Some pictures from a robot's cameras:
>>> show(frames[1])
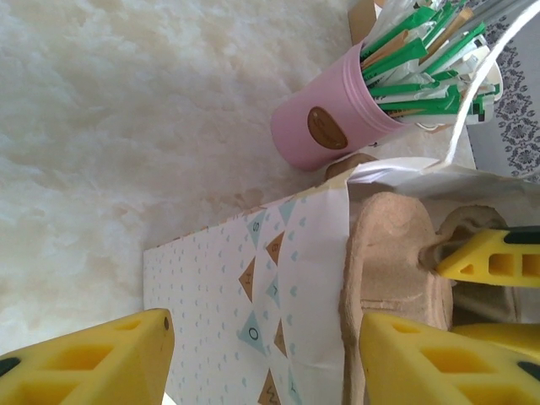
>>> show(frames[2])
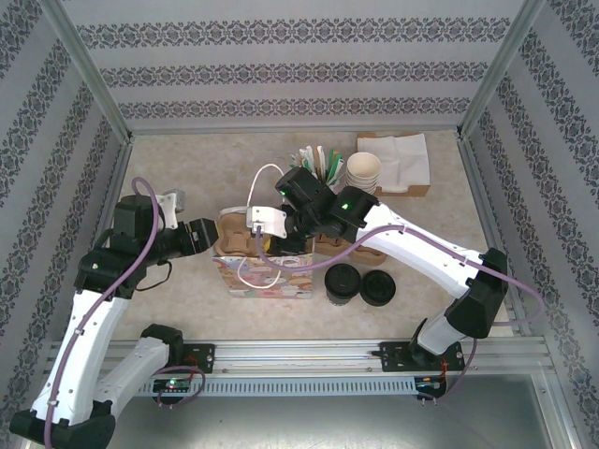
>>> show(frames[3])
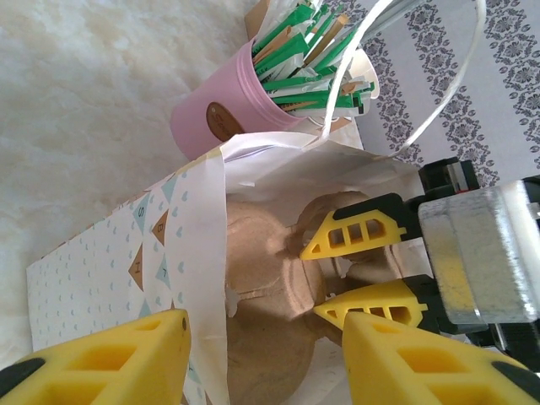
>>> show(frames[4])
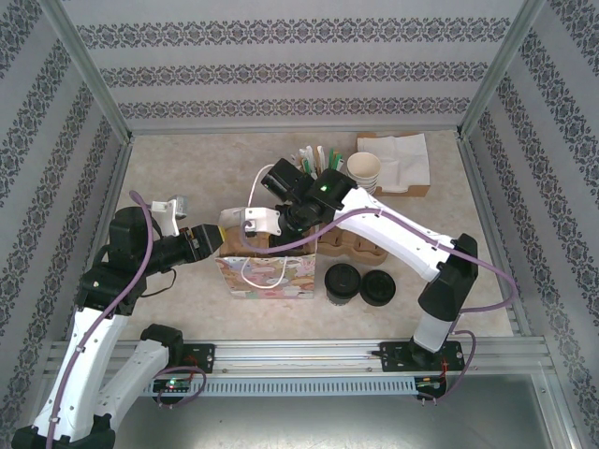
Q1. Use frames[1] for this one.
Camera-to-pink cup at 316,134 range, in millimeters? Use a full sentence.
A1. The camera sees the pink cup at 316,134 at a depth of 383mm.

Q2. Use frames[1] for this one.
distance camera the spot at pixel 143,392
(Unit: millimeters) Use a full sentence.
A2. The spot at pixel 143,392 has a depth from the camera of 73mm.

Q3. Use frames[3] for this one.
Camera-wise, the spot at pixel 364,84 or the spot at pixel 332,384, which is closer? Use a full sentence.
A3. Between the spot at pixel 364,84 and the spot at pixel 332,384, the one more in the foreground is the spot at pixel 332,384.

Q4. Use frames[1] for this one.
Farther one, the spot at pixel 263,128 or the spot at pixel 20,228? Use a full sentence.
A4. Ranking the spot at pixel 263,128 and the spot at pixel 20,228 by depth, the farther comes out as the spot at pixel 263,128.

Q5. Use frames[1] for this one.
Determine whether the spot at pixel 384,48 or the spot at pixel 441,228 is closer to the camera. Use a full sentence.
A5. The nearer to the camera, of the spot at pixel 384,48 and the spot at pixel 441,228, is the spot at pixel 441,228.

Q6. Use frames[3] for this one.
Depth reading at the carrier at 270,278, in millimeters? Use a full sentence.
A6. From where the picture was taken, the carrier at 270,278 is about 196mm away.

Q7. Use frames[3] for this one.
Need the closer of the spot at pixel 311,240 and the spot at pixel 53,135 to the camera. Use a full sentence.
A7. When the spot at pixel 311,240 and the spot at pixel 53,135 are compared by distance to the camera, the closer is the spot at pixel 311,240.

